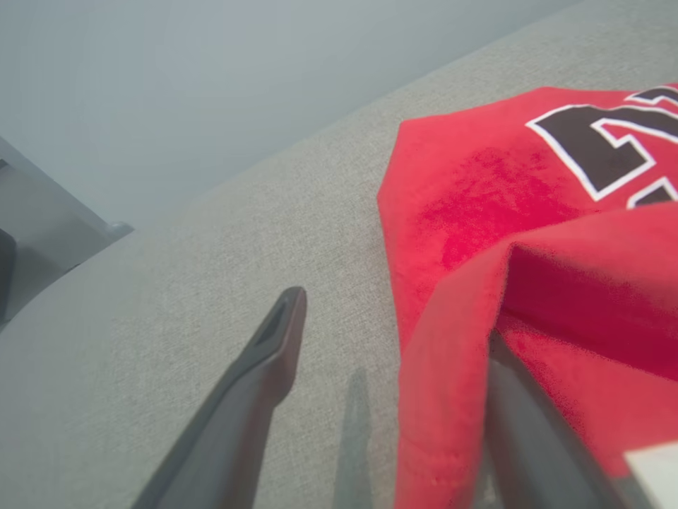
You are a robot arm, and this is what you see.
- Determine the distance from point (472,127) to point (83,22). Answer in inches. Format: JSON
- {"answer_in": 18.1}
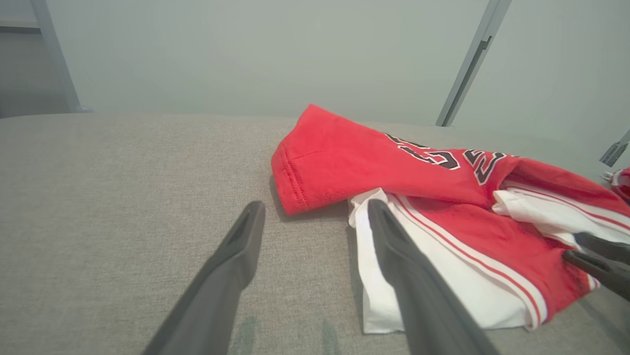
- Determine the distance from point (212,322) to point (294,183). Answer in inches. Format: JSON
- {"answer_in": 5.8}
